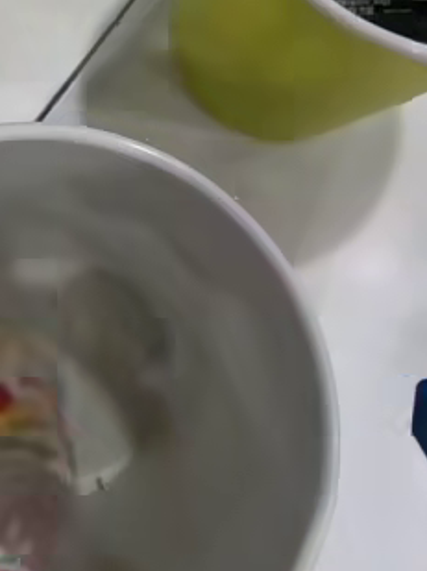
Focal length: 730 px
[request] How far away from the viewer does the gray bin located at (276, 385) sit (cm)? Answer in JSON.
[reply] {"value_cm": 29.5}
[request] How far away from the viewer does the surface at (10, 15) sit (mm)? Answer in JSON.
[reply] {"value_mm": 465}
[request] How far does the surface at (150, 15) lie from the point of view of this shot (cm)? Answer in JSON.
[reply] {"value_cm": 49.0}
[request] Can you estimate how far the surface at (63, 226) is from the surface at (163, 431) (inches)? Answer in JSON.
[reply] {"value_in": 4.9}
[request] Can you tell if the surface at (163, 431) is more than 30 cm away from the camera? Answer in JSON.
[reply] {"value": true}
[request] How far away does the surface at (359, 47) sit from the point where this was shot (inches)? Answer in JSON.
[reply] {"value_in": 11.5}
